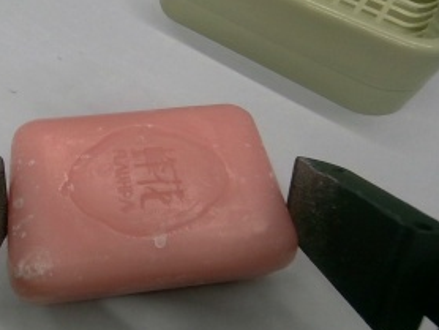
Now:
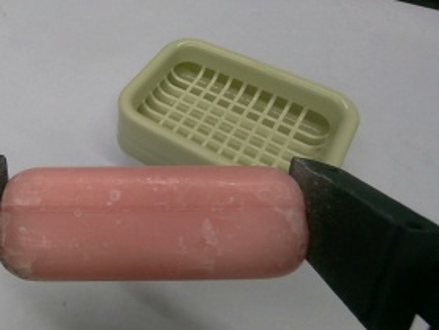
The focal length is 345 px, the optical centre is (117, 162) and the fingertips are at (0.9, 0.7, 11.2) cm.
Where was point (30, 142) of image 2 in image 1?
[47, 0]
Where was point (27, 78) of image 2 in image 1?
out of view
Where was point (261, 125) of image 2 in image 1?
out of view
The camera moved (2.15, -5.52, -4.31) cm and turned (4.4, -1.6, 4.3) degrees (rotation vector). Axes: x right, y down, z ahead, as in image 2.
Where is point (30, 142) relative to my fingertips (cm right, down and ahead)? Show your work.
Same point in image 1: (47, 0)
Lens distortion: small
With the camera's turn undone = (47, 0) rotated by (-4.4, 1.6, -4.3) degrees = (48, 37)
Shift in y = 37 − 142 = -105 px
Pixels from centre = 37 − 162 = -125 px
Depth = (focal length × move down − pixels from centre × move ahead) ÷ shift = (345 × (-5.52) − (-125) × (-4.31)) ÷ (-105) = (-1904.4 − 538.75) ÷ (-105) = -2443.15 ÷ (-105) = 23.3 cm
Right of the camera = (x − centre x) × depth ÷ focal length = (30 − 117) × 23.3 ÷ 345 = -5.9 cm
Down from the camera = (y − centre y) × depth ÷ focal length = (142 − 162) × 23.3 ÷ 345 = -1.4 cm
Offset = (right, down, depth) − fingertips = (-5.9, -1.4, 23.3) − (0.9, 0.7, 11.2) = (-6.8, -2.1, 12.1) cm
Would closing now pinch that exact spot? no
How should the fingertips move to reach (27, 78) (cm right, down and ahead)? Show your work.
Same point in image 1: out of view, so can't triangulate
Depth by eye ≈ 26.4 cm
Right of the camera = (x − centre x) × depth ÷ focal length = (27 − 117) × 26.4 ÷ 345 = -6.9 cm
Down from the camera = (y − centre y) × depth ÷ focal length = (78 − 162) × 26.4 ÷ 345 = -6.4 cm
Offset = (right, down, depth) − fingertips = (-6.9, -6.4, 26.4) − (0.9, 0.7, 11.2) = (-7.8, -7.1, 15.2) cm
Would closing now pinch that exact spot? no
